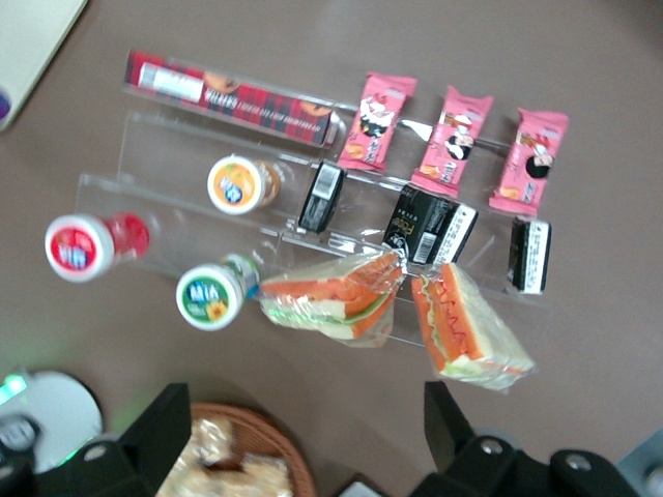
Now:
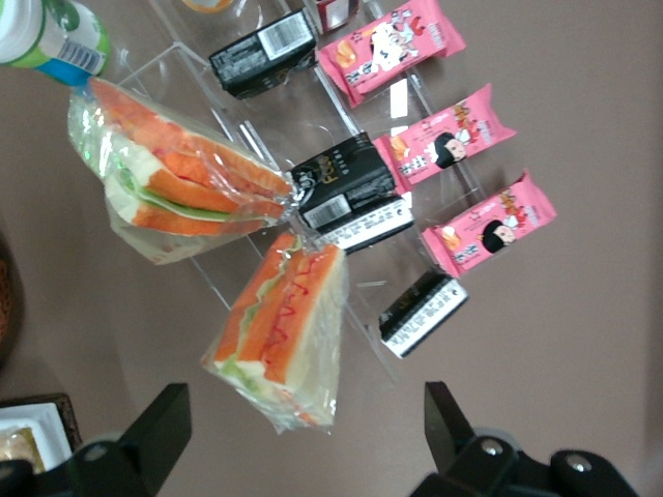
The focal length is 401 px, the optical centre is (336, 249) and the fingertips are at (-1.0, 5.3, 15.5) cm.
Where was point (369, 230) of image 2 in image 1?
[456, 238]
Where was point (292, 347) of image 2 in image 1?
[471, 335]
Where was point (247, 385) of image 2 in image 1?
[465, 373]
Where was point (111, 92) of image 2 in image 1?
[279, 286]
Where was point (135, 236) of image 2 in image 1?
[358, 342]
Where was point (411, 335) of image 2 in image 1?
[536, 275]
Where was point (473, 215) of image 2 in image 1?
[511, 167]
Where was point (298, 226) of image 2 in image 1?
[416, 269]
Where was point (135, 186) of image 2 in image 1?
[340, 321]
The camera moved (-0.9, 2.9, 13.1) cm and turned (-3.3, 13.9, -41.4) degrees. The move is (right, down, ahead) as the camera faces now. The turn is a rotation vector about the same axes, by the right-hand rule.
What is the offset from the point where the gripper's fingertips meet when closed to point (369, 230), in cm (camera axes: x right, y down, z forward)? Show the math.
Same point in image 1: (456, 238)
Lens distortion: small
Corrected for the turn = (456, 238) rotated by (3.3, -13.9, 41.4) degrees = (349, 263)
Disparity in y = 263 - 230 = 33 px
Pixels from centre = 263 - 249 = 14 px
Depth = (focal length * move down - pixels from centre * move ahead) / disparity = (401 * 2.9 - 14 * 13.1) / 33 = (1162.9 - 183.4) / 33 = 979.5 / 33 = 29.7 cm
Right of the camera = (x - centre x) * depth / focal length = (369 - 336) * 29.7 / 401 = 2.4 cm
Down from the camera = (y - centre y) * depth / focal length = (230 - 249) * 29.7 / 401 = -1.4 cm
Offset = (right, down, depth) - fingertips = (2.4, -1.4, 29.7) - (-1.0, 5.3, 15.5) = (3.4, -6.7, 14.2) cm
Would the fingertips close on that exact spot? no
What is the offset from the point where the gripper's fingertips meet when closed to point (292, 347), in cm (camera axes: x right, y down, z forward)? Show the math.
Same point in image 1: (471, 335)
Lens distortion: small
Corrected for the turn = (471, 335) rotated by (3.3, -13.9, 41.4) degrees = (298, 342)
Disparity in x = 298 - 292 = 6 px, too small to triangulate
Depth ~ 19.7 cm
Right of the camera = (x - centre x) * depth / focal length = (292 - 336) * 19.7 / 401 = -2.2 cm
Down from the camera = (y - centre y) * depth / focal length = (347 - 249) * 19.7 / 401 = 4.8 cm
Offset = (right, down, depth) - fingertips = (-2.2, 4.8, 19.7) - (-1.0, 5.3, 15.5) = (-1.2, -0.5, 4.2) cm
Would the fingertips close on that exact spot? no
